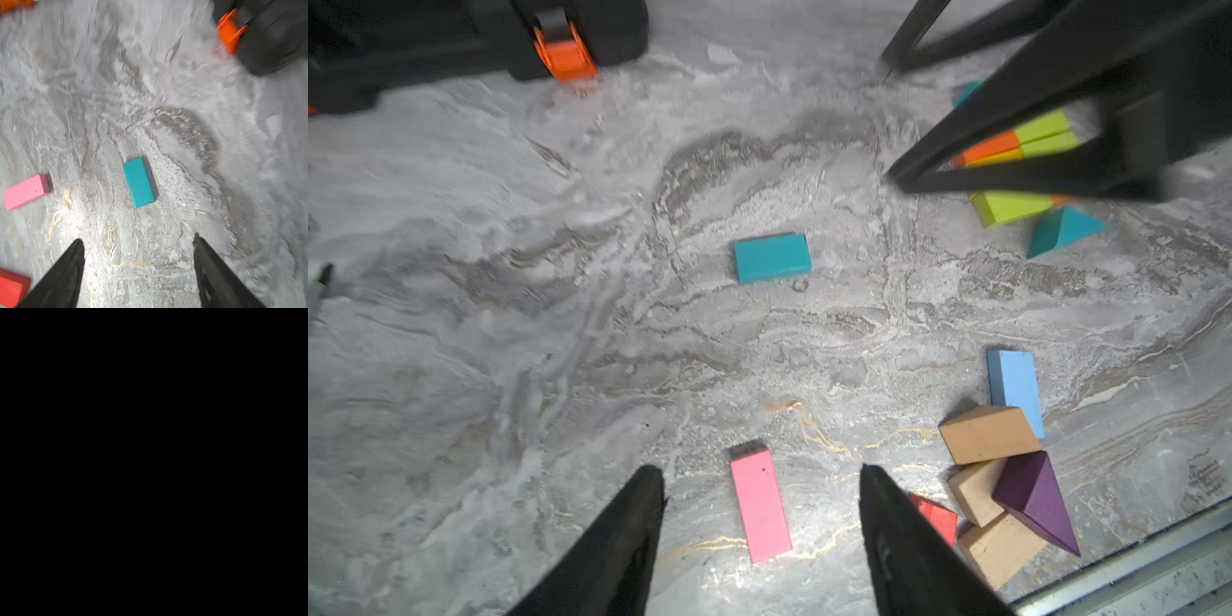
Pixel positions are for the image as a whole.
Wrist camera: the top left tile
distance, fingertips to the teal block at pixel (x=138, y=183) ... 0.140 m
